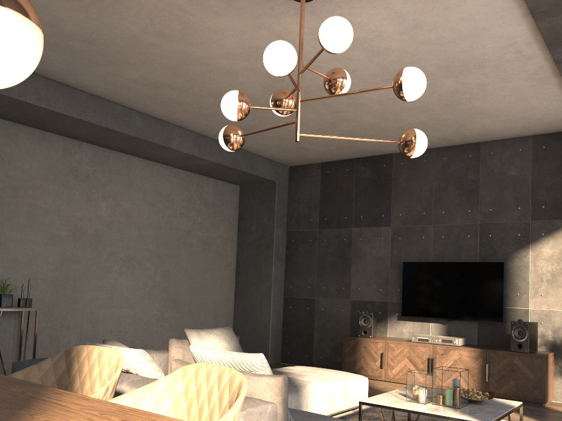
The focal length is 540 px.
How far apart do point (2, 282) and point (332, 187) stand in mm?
4538

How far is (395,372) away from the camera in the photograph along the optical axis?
6392mm

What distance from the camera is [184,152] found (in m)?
6.70

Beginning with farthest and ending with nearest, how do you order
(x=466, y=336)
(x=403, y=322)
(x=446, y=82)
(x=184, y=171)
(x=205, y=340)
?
(x=184, y=171)
(x=403, y=322)
(x=466, y=336)
(x=446, y=82)
(x=205, y=340)

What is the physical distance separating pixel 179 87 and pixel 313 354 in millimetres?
4292

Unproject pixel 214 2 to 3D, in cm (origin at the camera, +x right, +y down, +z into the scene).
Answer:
(-45, -142, 383)

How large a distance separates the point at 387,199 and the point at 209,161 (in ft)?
8.05

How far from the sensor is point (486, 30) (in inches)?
159

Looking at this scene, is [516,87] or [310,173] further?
[310,173]

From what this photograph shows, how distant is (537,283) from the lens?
611 cm

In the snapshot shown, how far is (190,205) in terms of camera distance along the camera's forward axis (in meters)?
7.74

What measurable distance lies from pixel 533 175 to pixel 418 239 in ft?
5.09

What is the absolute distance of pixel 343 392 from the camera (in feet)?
14.8

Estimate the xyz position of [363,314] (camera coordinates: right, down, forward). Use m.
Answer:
(1.05, 1.34, 6.81)

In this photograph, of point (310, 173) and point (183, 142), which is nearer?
point (183, 142)

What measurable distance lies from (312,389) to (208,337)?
36.8 inches

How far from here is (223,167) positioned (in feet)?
24.2

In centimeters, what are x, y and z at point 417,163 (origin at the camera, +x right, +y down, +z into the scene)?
(182, -62, 721)

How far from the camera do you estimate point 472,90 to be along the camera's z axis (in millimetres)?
5153

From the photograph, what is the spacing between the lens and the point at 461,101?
544cm

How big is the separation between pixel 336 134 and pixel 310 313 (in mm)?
2712

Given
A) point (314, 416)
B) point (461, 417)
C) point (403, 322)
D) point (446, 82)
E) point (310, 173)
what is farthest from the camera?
point (310, 173)

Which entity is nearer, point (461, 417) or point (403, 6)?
point (461, 417)
